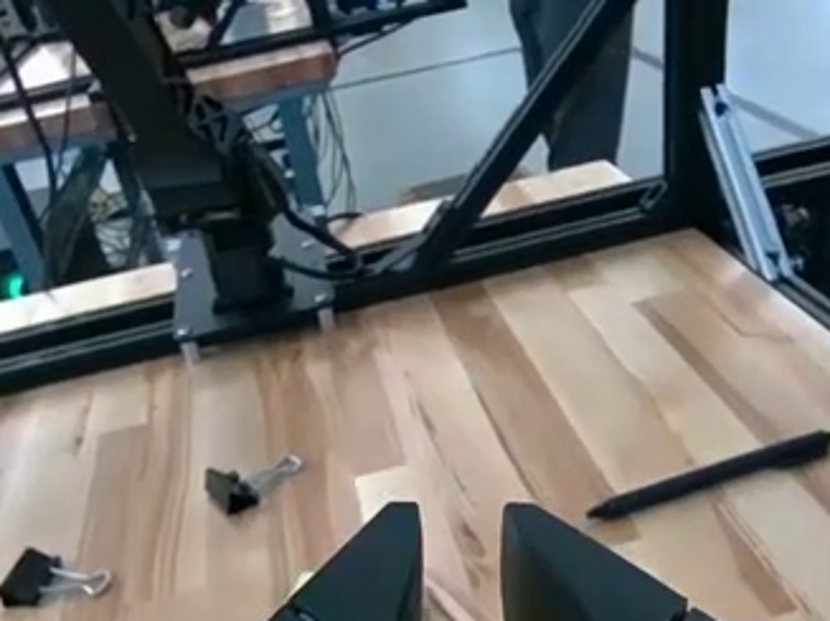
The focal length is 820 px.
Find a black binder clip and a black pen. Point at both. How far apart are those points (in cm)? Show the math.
Black binder clip: at (36, 576), depth ≈ 45.3 cm
Black pen: at (805, 447), depth ≈ 43.1 cm
Difference across the image ≈ 42.1 cm
Depth difference = 45.3 − 43.1 = 2.2 cm
Straight-line distance = √(difference across the image² + depth difference²) = √(42.1² + 2.2²) = 42.2 cm
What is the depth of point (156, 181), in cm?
58.3
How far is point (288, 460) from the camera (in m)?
0.510
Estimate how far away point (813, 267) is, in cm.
69.8
